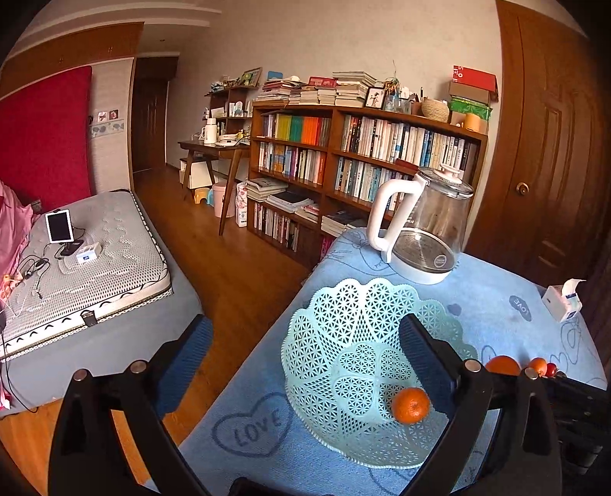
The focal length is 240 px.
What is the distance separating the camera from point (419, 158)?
3.333ft

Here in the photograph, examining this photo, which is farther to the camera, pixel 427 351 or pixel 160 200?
pixel 160 200

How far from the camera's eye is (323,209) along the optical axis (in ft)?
4.918

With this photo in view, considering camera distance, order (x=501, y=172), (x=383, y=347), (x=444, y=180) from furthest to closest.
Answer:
(x=501, y=172), (x=444, y=180), (x=383, y=347)

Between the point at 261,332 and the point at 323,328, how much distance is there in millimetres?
998

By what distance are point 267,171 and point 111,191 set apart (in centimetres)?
155.7

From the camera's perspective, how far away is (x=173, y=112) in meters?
3.694

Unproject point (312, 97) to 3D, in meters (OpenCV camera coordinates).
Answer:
(0.043, -0.919, 1.251)

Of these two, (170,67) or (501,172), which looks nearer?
(501,172)

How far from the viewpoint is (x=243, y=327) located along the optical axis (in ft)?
3.812

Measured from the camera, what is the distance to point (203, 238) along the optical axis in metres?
1.909

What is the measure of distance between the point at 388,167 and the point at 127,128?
3362mm

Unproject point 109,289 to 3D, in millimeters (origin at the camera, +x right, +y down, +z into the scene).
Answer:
(-764, 160, 687)

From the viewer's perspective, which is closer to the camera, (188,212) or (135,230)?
(135,230)

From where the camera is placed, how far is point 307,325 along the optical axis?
231mm

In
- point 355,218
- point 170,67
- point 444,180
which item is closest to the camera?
point 444,180

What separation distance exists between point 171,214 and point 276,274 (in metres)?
1.518

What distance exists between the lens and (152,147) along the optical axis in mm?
4068

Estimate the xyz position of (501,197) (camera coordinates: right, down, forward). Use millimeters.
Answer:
(999, -258, 887)

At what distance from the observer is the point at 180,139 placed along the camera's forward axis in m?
3.640

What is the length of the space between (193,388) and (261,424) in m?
0.888

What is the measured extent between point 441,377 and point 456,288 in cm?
39.4

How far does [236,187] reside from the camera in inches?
79.15
